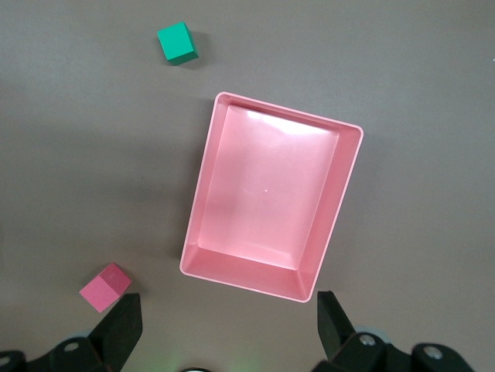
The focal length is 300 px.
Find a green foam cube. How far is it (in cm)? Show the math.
Position in the image: (176, 43)
Endpoints: (162, 50), (191, 38)
Apparent size = sqrt((191 - 162)^2 + (50 - 38)^2) = 31 px
True size: about 5.2 cm
Distance from the camera = focal length * true size / apparent size = 300 * 5.2 / 31 = 50.3 cm
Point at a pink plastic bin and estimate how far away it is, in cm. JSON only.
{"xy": [203, 182], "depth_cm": 52.5}
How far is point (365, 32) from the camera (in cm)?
52.7
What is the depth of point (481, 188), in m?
0.58
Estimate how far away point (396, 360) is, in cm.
10.0
